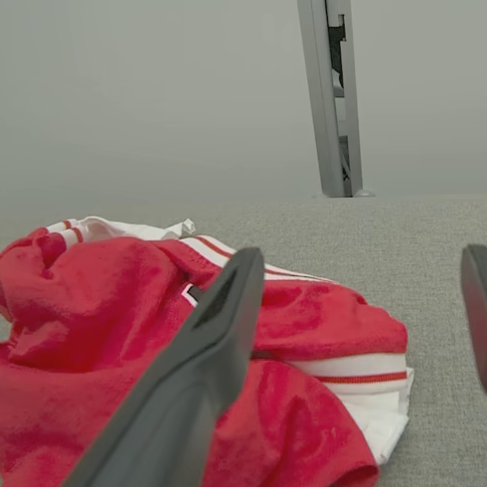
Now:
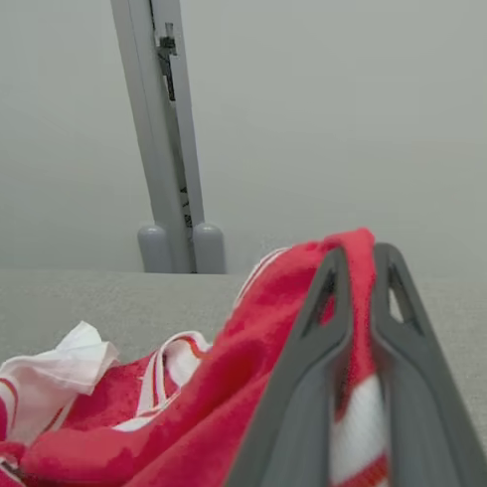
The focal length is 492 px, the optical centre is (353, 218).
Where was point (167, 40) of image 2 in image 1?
[338, 28]
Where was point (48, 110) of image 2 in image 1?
[243, 98]
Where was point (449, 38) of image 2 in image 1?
out of view
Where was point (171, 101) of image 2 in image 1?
[338, 82]
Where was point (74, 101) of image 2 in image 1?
[263, 88]
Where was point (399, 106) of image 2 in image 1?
out of view
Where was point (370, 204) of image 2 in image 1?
out of view
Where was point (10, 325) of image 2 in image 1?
[279, 214]
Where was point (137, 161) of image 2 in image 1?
[310, 136]
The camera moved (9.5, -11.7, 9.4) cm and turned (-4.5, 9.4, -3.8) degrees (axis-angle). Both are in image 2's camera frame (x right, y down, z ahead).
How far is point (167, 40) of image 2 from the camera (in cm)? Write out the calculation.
Same point in image 1: (338, 28)
Lens distortion: small
With the camera's turn undone = (338, 28) rotated by (4.5, -9.4, 3.8) degrees = (269, -25)
Shift in x = 269 - 167 = 102 px
Pixels from centre = 269 - 353 = -84 px
Depth = (focal length · move right - pixels from centre · move ahead) / shift = (492 · 9.5 - (-84) · 9.4) / 102 = (4674 - (-789.6)) / 102 = 5463.6 / 102 = 53.6 cm
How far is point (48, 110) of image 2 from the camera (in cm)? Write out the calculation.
Same point in image 1: (243, 98)
Lens distortion: small
With the camera's turn undone = (243, 98) rotated by (4.5, -9.4, 3.8) degrees = (161, 38)
Shift in x = 161 - 48 = 113 px
Pixels from centre = 161 - 353 = -192 px
Depth = (focal length · move right - pixels from centre · move ahead) / shift = (492 · 9.5 - (-192) · 9.4) / 113 = (4674 - (-1804.8)) / 113 = 6478.8 / 113 = 57.3 cm
